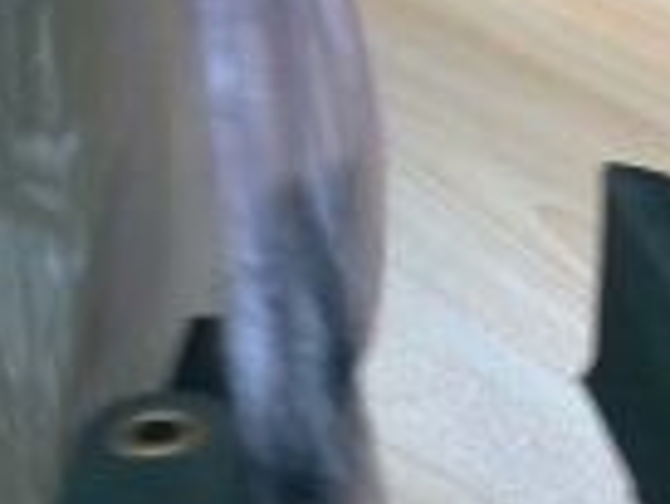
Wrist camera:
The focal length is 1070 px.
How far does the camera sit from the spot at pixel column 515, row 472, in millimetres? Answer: 228 mm.
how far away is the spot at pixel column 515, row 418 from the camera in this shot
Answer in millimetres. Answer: 235 mm.
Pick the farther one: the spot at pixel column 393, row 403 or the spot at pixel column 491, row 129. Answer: The spot at pixel column 491, row 129.
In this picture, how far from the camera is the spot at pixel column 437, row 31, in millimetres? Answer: 301 mm.
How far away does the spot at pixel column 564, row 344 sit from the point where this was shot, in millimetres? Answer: 244 mm.
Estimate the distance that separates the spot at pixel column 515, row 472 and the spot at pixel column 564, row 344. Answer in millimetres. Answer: 33 mm.
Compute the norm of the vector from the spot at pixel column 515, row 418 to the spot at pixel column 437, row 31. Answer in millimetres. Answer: 120 mm.
